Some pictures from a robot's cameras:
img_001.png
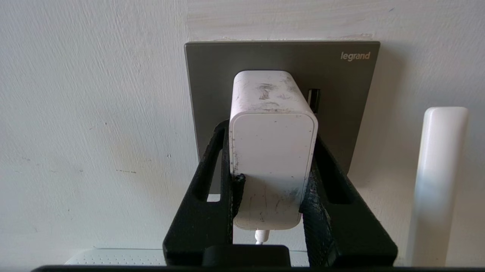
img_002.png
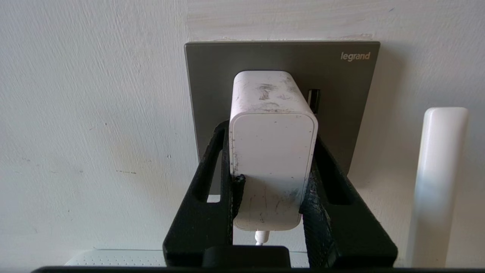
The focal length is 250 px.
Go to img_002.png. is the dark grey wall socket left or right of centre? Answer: Right
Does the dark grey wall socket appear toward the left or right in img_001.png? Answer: Right
